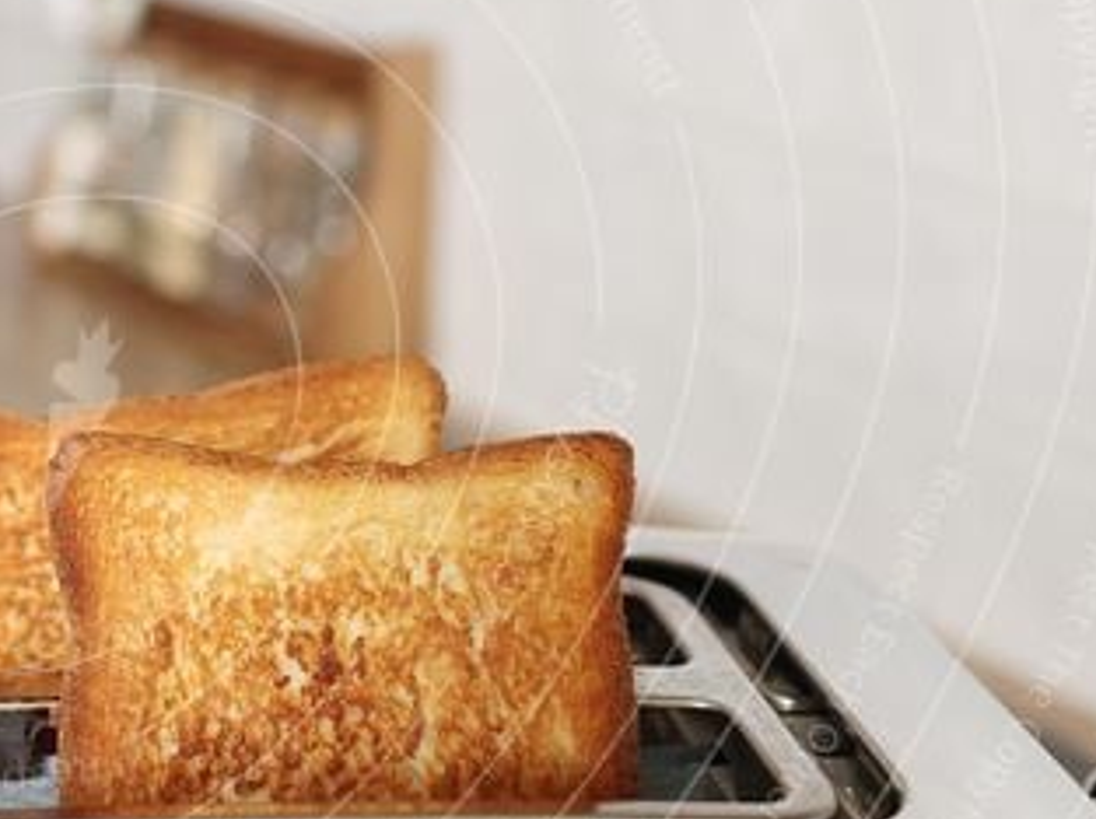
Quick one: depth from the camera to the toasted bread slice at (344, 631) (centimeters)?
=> Around 82.2 cm.
